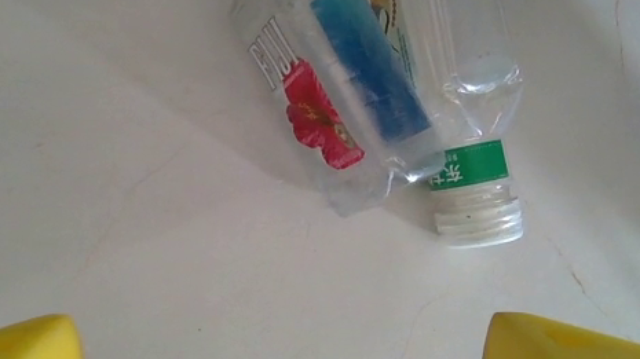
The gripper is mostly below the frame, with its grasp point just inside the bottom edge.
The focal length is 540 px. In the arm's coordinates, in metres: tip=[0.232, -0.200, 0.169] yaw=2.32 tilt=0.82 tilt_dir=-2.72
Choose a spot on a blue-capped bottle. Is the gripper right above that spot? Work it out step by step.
Blue-capped bottle: at (365, 138)
Going straight down, the gripper lands at: (164, 329)
Gap right in the image ≈ 0.072 m
Gap up in the image ≈ 0.076 m
Image right, in the arm's axes = (cos(yaw), sin(yaw)) = (cos(2.32), sin(2.32)) = (-0.681, 0.732)
Image up, in the arm's axes = (-sin(yaw), cos(yaw)) = (-0.732, -0.681)
Move = gap right × image right + gap up × image up = 0.072 × (-0.681, 0.732) + 0.076 × (-0.732, -0.681) = (-0.105, 0.001) m
Goal = tip + move = (0.232, -0.200) + (-0.105, 0.001) = (0.127, -0.199) m
Length of the move = √((-0.105)² + 0.001²) = 0.105 m
Lined up (within 0.02 m)? 0.105 ≥ 0.02, so no
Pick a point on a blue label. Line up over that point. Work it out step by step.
Blue label: at (347, 18)
Going straight down, the gripper lands at: (164, 329)
Gap right in the image ≈ 0.066 m
Gap up in the image ≈ 0.131 m
Image right, in the arm's axes = (cos(yaw), sin(yaw)) = (cos(2.32), sin(2.32)) = (-0.681, 0.732)
Image up, in the arm's axes = (-sin(yaw), cos(yaw)) = (-0.732, -0.681)
Move = gap right × image right + gap up × image up = 0.066 × (-0.681, 0.732) + 0.131 × (-0.732, -0.681) = (-0.141, -0.041) m
Goal = tip + move = (0.232, -0.200) + (-0.141, -0.041) = (0.091, -0.241) m
Length of the move = √((-0.141)² + (-0.041)²) = 0.147 m
Lined up to begin with (within 0.02 m)? 0.147 ≥ 0.02, so no
